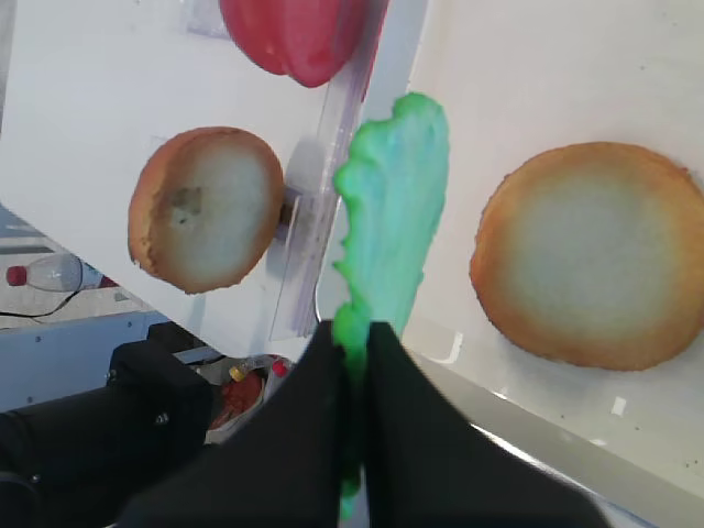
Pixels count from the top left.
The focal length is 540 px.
Please report the distance between the lens and point (6, 303). In inches, please. Tell me briefly. About 45.5 in from the camera.
Can you tell how far point (205, 194) is from the camera? In inches, please. Answer in a sentence. The camera is 11.0 in from point (205, 194).
From where this photo was taken, how far away is point (33, 86)? In inches, please. Answer in a sentence. I'd say 20.4 in.
Along the viewing direction, how far away is point (30, 26)? In inches, please. Tell me briefly. Roughly 20.5 in from the viewpoint.
hey which is further back, point (527, 323) or point (58, 271)
Answer in a sentence. I think point (58, 271).
